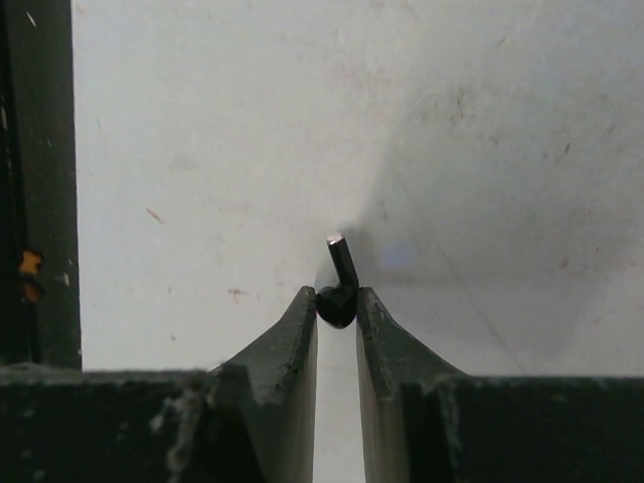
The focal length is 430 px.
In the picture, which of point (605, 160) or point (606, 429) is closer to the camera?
point (606, 429)

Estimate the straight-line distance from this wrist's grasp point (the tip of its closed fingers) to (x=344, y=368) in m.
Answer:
0.05

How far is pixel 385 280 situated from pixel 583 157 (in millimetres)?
75

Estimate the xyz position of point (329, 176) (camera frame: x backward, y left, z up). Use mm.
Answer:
(-136, -3, 20)

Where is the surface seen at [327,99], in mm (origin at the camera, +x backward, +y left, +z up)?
(-124, -2, 41)

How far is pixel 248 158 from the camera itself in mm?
134

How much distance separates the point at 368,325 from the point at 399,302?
5.9cm

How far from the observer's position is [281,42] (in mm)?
117

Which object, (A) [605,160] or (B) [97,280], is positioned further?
(B) [97,280]

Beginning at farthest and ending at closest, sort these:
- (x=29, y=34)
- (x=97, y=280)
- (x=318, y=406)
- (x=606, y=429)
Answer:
(x=318, y=406), (x=97, y=280), (x=29, y=34), (x=606, y=429)

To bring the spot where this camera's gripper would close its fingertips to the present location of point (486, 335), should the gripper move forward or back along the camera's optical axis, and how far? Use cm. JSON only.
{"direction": "forward", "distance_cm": 1.9}

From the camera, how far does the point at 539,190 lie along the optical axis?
136 millimetres

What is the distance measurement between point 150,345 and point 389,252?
104 millimetres

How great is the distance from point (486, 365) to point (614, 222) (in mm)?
74

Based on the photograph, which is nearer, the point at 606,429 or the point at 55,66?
the point at 606,429

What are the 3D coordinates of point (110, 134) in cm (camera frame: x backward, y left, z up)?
(-13.2, 6.3, 3.2)

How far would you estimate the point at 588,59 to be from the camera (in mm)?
116

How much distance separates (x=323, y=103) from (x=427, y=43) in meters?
0.03

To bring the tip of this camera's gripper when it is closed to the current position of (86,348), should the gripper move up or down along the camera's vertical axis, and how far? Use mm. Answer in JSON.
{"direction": "down", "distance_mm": 25}

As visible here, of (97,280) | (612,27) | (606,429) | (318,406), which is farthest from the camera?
(318,406)

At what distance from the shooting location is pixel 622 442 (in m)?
0.03

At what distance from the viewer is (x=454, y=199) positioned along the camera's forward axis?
13.9 centimetres

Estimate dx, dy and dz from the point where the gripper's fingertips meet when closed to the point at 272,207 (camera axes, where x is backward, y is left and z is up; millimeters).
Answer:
(7, 21, 29)

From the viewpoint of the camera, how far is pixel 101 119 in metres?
0.13

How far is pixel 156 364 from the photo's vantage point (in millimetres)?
182

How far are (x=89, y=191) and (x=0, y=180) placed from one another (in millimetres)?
37

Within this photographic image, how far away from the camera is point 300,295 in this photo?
0.431 feet
